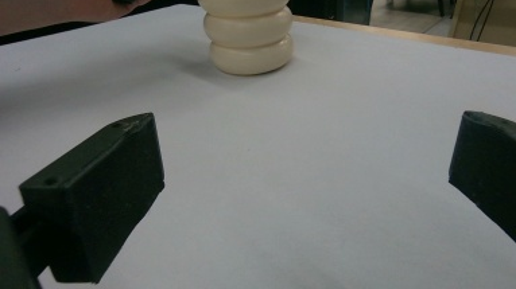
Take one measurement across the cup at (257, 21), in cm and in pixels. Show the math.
Physical size ≈ 9.7 cm
Edge pixels: (205, 31), (292, 15)
Apparent size = √((292 − 205)² + (31 − 15)²) = 88 px
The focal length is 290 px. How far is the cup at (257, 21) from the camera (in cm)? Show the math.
Depth = focal length × physical size ÷ apparent size = 290 × 9.7 ÷ 88 = 32.0 cm
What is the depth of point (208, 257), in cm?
15.4
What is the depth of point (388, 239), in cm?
15.6
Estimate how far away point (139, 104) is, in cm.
29.6
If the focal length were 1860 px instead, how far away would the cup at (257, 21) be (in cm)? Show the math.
Depth = focal length × physical size ÷ apparent size = 1860 × 9.7 ÷ 88 = 205.0 cm
